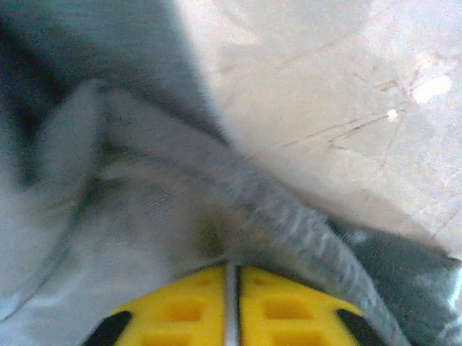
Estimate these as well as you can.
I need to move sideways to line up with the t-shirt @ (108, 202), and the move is 1.5 inches to the left.
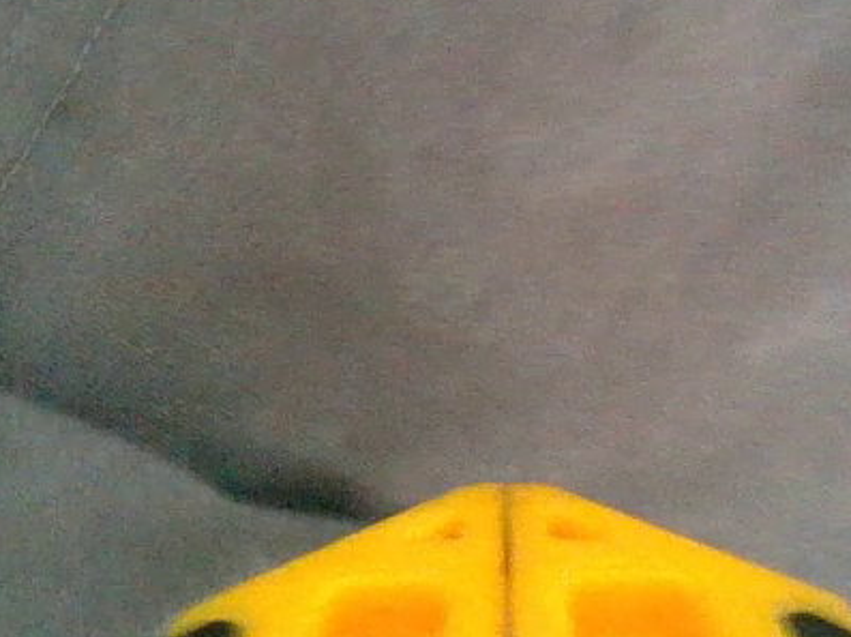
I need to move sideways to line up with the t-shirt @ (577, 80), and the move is 0.3 inches to the right.
